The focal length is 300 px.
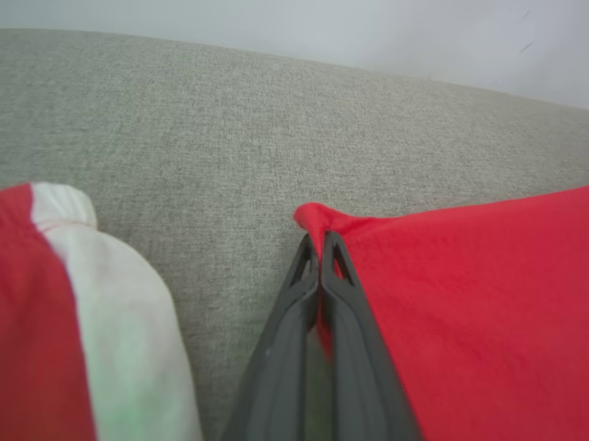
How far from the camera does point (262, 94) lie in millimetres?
164

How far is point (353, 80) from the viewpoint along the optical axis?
0.630 ft

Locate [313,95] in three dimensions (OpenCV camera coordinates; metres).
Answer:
(0.011, -0.072, 0.172)

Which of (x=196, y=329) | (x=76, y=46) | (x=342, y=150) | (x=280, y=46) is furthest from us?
(x=280, y=46)

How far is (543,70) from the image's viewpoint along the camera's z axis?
401mm

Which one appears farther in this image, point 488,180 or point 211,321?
point 488,180

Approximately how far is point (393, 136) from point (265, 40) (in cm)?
24.7

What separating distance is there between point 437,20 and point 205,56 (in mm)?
299

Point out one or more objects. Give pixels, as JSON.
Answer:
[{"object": "striped garment", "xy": [107, 318]}]

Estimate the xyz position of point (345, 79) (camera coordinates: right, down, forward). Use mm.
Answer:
(32, -92, 192)

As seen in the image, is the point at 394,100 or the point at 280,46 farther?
the point at 280,46

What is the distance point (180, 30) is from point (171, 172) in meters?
0.272

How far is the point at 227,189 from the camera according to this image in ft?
0.375

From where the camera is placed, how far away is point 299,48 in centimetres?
34.0

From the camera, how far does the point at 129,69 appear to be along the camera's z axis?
0.162 m

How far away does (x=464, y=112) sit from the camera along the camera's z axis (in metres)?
0.192

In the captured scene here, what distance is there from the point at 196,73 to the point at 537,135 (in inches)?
8.74

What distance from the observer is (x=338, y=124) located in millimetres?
156
